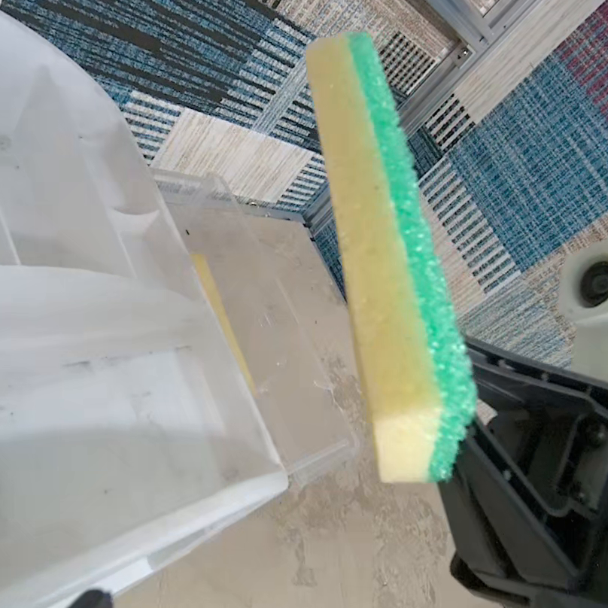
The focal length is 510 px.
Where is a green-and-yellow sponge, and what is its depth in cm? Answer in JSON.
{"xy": [416, 374], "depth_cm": 10.9}
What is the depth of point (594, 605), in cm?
14.2
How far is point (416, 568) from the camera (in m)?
0.620
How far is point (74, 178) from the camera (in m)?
0.244
